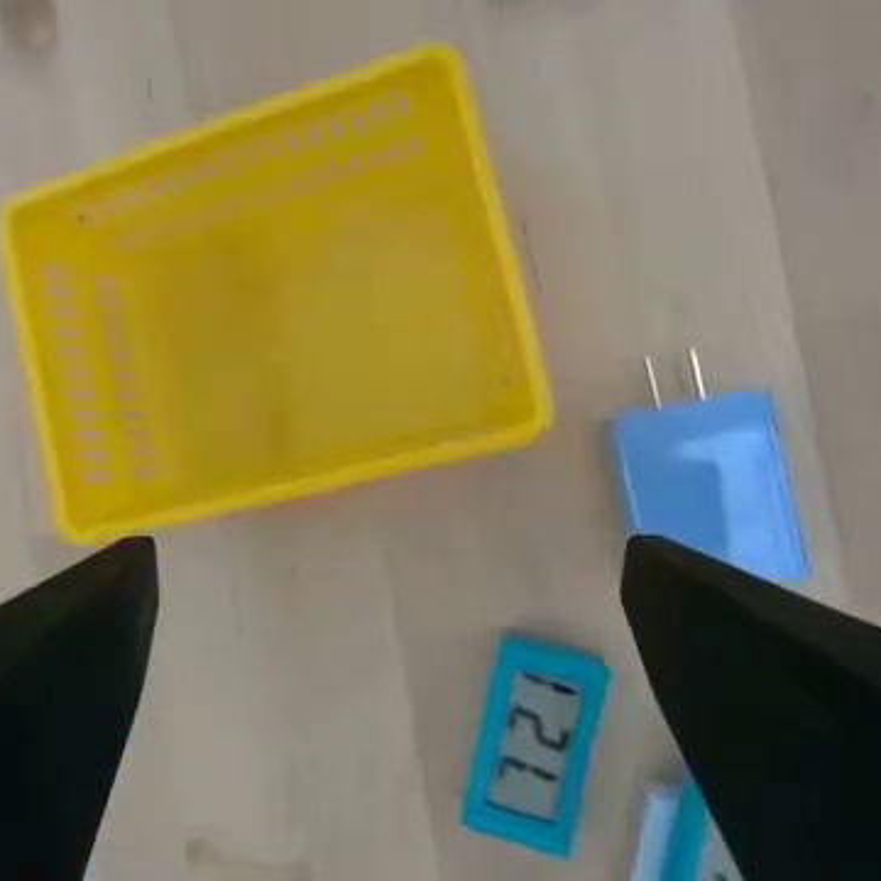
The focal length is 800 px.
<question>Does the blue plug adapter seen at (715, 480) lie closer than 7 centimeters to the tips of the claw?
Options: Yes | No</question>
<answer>No</answer>
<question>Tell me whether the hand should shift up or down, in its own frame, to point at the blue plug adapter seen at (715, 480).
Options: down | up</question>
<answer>down</answer>
